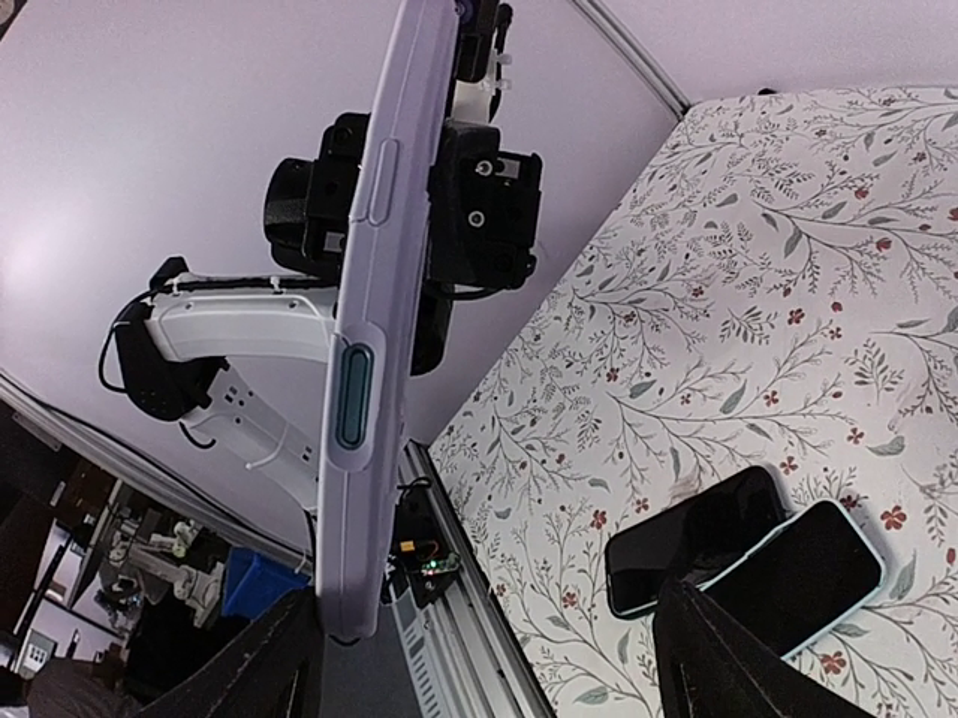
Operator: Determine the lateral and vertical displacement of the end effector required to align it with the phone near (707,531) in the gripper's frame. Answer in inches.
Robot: 6.4 inches right; 6.6 inches down
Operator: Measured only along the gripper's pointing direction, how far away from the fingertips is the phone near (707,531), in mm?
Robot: about 181 millimeters
